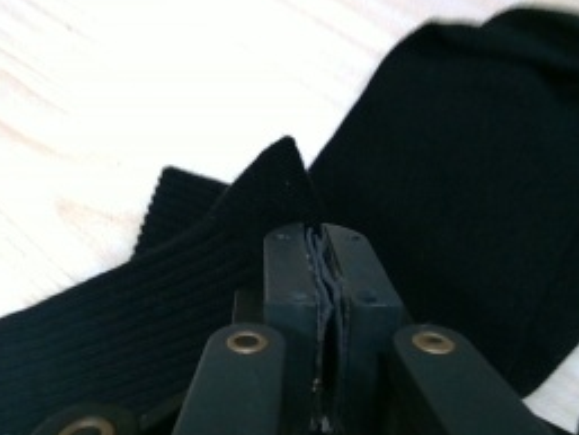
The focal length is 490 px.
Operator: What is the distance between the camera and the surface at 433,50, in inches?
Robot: around 7.3 inches
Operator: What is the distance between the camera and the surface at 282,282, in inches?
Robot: around 3.3 inches
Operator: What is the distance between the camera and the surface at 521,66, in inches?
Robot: around 7.1 inches
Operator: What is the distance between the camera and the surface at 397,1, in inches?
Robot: around 7.7 inches
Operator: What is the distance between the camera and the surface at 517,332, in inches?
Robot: around 5.8 inches
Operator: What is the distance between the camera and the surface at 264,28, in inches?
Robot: around 7.5 inches
